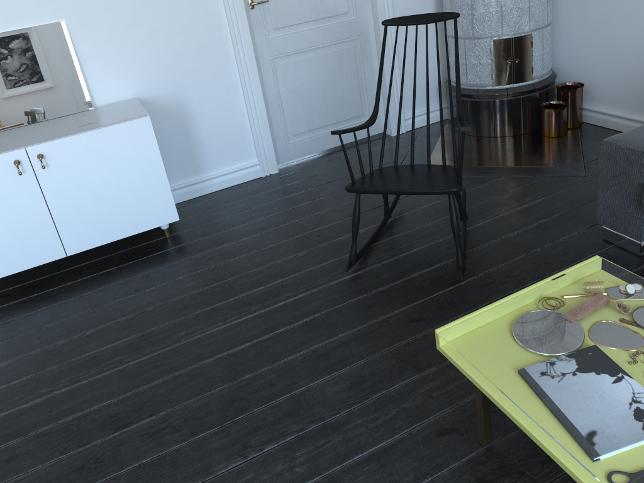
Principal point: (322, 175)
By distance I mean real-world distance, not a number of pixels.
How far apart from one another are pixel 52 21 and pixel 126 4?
0.40 metres

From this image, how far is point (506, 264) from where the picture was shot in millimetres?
2420

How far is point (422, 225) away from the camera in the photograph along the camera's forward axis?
285 cm

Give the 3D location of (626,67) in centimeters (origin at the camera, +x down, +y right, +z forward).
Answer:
(-66, 188, 341)

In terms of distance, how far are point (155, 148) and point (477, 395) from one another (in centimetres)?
205

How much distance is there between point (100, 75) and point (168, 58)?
1.32ft

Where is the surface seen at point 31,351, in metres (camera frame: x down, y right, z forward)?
(0.76, -1.25, 2.39)

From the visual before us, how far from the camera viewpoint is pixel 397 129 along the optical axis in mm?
2787

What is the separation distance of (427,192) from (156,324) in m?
1.31

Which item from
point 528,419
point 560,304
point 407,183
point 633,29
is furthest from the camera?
point 560,304

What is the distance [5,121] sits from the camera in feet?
10.0

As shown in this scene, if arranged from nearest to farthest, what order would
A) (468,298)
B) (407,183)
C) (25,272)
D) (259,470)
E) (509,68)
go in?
(259,470) → (468,298) → (407,183) → (25,272) → (509,68)

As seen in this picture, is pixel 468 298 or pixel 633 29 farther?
pixel 633 29

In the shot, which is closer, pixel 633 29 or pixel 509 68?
pixel 633 29

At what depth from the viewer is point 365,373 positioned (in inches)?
76.9

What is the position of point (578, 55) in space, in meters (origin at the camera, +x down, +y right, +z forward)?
(-0.80, 1.72, 3.71)

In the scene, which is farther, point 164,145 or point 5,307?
point 164,145

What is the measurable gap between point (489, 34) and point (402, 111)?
0.85 m

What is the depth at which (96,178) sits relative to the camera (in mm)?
2847

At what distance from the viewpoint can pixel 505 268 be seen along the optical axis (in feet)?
7.84

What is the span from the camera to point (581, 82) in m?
3.76

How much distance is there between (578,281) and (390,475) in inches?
416

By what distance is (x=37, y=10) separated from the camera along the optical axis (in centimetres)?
300
